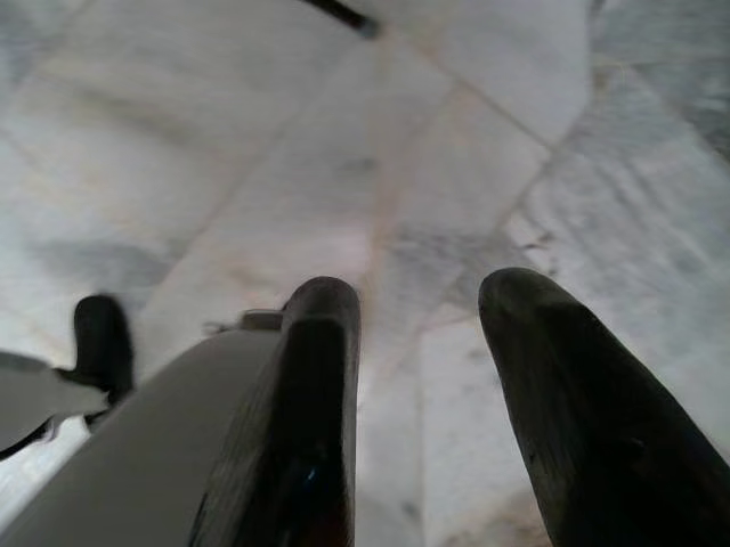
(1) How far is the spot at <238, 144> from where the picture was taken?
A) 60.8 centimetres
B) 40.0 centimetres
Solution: A)
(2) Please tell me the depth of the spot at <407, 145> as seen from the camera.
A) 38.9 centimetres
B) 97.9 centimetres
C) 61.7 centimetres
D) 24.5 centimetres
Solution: C)
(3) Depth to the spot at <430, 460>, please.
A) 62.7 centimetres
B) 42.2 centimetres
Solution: A)
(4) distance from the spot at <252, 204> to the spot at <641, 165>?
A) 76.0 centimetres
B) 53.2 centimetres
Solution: B)
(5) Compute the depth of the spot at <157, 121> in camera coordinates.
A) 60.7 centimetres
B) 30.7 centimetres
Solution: A)
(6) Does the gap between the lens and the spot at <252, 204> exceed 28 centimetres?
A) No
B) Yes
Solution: B)
